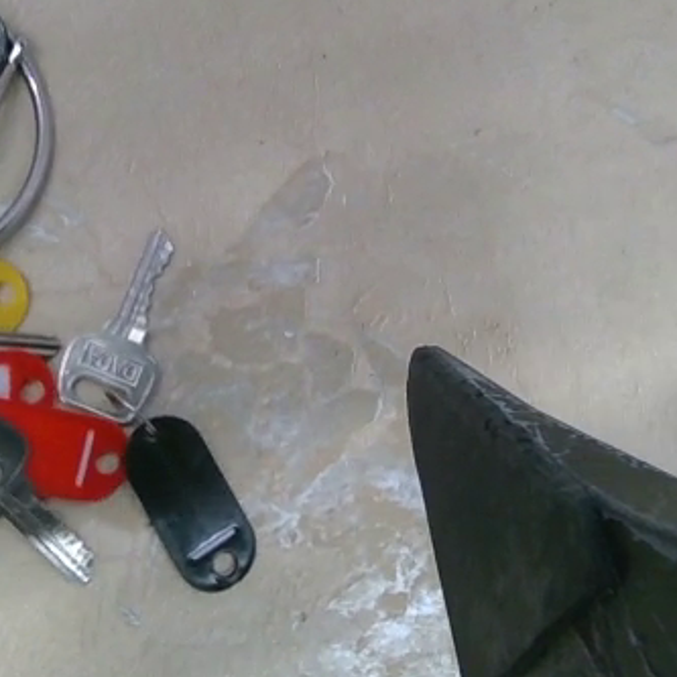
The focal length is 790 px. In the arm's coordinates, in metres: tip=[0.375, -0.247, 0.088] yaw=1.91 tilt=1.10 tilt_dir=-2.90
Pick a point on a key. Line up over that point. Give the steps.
Key: pixel (112, 358)
Going straight down, the gripper lands at: (155, 389)
Gap right in the image ~ -0.011 m
Gap up in the image ~ 0.007 m
Image right, in the arm's axes = (cos(yaw), sin(yaw)) = (cos(1.91), sin(1.91)) = (-0.333, 0.943)
Image up, in the arm's axes = (-sin(yaw), cos(yaw)) = (-0.943, -0.333)
Move = gap right * image right + gap up * image up = -0.011 * (-0.333, 0.943) + 0.007 * (-0.943, -0.333) = (-0.003, -0.013) m
Target = tip + move = (0.375, -0.247) + (-0.003, -0.013) = (0.372, -0.260) m
Length of the move = sqrt((-0.003)**2 + (-0.013)**2) = 0.013 m
Already lined up (within 0.02 m)? 0.013 < 0.02, so yes
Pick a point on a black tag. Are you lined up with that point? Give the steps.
Black tag: pixel (175, 478)
Going straight down, the gripper lands at: (155, 389)
Gap right in the image ~ 0.006 m
Gap up in the image ~ -0.023 m
Image right, in the arm's axes = (cos(yaw), sin(yaw)) = (cos(1.91), sin(1.91)) = (-0.333, 0.943)
Image up, in the arm's axes = (-sin(yaw), cos(yaw)) = (-0.943, -0.333)
Move = gap right * image right + gap up * image up = 0.006 * (-0.333, 0.943) + (-0.023) * (-0.943, -0.333) = (0.020, 0.013) m
Target = tip + move = (0.375, -0.247) + (0.020, 0.013) = (0.395, -0.234) m
Length of the move = sqrt(0.020**2 + 0.013**2) = 0.024 m
Lined up (within 0.02 m)? 0.024 >= 0.02, so no
